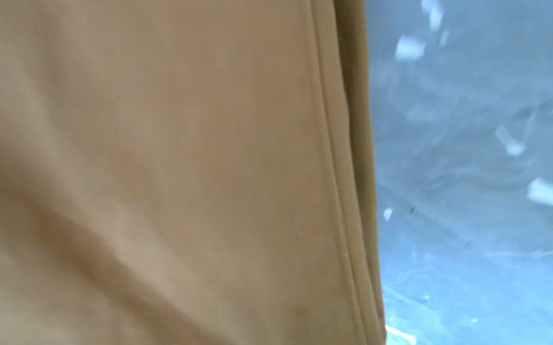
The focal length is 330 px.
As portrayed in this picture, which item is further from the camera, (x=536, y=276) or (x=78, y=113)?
(x=536, y=276)

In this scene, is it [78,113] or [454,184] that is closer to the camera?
[78,113]

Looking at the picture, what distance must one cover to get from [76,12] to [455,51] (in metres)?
0.124

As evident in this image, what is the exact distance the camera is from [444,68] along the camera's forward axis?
0.406ft

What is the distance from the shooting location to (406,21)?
12.3cm

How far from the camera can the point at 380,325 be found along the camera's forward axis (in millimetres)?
122

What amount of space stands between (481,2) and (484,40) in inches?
0.47

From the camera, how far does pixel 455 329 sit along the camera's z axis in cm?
12.6

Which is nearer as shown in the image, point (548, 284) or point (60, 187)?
point (60, 187)

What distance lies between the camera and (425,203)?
0.125 m

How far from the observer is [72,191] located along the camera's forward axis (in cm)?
10.4

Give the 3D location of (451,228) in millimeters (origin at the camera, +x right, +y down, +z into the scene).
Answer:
(65, 20, 125)

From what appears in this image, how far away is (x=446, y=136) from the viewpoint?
0.408 feet

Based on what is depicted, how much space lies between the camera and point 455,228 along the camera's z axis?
0.125 meters

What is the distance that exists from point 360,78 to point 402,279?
0.233 ft

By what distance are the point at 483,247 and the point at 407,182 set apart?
0.037 meters

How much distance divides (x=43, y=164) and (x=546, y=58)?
0.559 feet

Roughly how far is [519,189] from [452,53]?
5.3 centimetres

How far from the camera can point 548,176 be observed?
12.5 centimetres

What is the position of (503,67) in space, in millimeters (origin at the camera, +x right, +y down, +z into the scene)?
(79, -34, 124)

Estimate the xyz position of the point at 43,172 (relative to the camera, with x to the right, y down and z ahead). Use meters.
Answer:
(-0.072, 0.000, 0.102)
